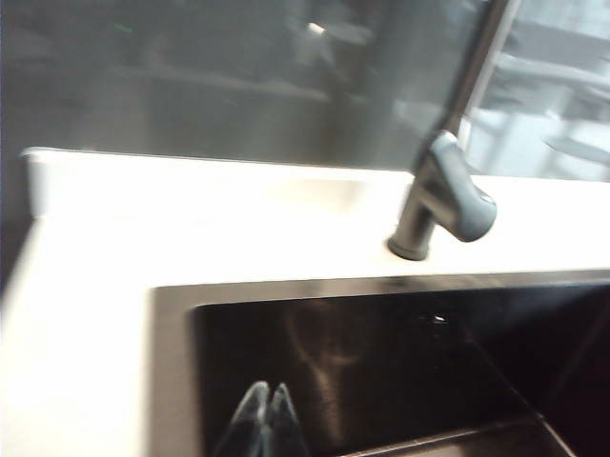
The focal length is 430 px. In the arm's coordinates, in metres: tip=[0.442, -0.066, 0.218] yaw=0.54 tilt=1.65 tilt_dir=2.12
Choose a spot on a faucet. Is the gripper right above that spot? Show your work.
Faucet: pixel (443, 197)
Spot straight below the gripper: below the image
Gap right in the image: about 0.121 m
Gap up in the image: about 0.262 m
Image right, in the arm's axes = (cos(yaw), sin(yaw)) = (cos(0.54), sin(0.54)) = (0.858, 0.514)
Image up, in the arm's axes = (-sin(yaw), cos(yaw)) = (-0.514, 0.858)
Move = gap right * image right + gap up * image up = 0.121 * (0.858, 0.514) + 0.262 * (-0.514, 0.858) = (-0.031, 0.287) m
Target = tip + move = (0.442, -0.066) + (-0.031, 0.287) = (0.411, 0.221) m
Length of the move = sqrt((-0.031)^2 + 0.287^2) = 0.289 m
Lined up (within 0.02 m)? 0.289 >= 0.02, so no
